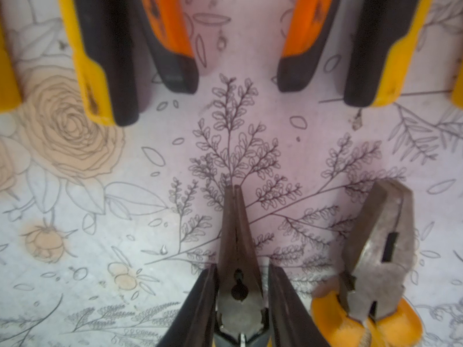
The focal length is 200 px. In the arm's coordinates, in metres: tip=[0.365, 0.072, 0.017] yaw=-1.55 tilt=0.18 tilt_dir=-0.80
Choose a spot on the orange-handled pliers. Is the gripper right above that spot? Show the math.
Orange-handled pliers: pixel (363, 316)
Spot straight below the gripper: (240, 281)
Offset right in the picture ≈ 0.053 m
Offset up in the picture ≈ -0.007 m
Picture right, in the arm's axes = (cos(yaw), sin(yaw)) = (cos(-1.55), sin(-1.55)) = (0.021, -1.000)
Picture up, in the arm's axes = (-sin(yaw), cos(yaw)) = (1.000, 0.021)
Move = offset right * picture right + offset up * picture up = 0.053 * (0.021, -1.000) + (-0.007) * (1.000, 0.021) = (-0.006, -0.053) m
Target = tip + move = (0.365, 0.072) + (-0.006, -0.053) = (0.359, 0.019) m
Length of the move = sqrt((-0.006)^2 + (-0.053)^2) = 0.053 m
Lined up (within 0.02 m)? 0.053 >= 0.02, so no
